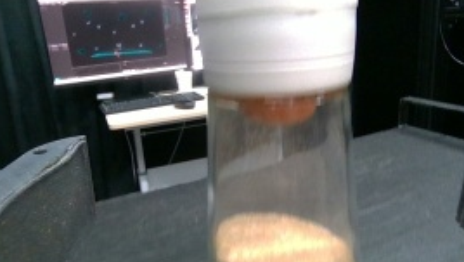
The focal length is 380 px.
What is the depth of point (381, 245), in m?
0.209
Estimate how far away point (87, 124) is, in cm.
195.3
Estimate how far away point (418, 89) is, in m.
1.337
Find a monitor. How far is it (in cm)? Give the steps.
Pixel: (116, 35)
Edge pixels: (46, 43), (185, 27)
Size in pixels = √((185 − 46)² + (43 − 27)²) = 140 px
Actual size ≈ 62.0 cm
Distance from the camera = focal length × actual size ÷ size in pixels = 380 × 62.0 ÷ 140 = 168.3 cm
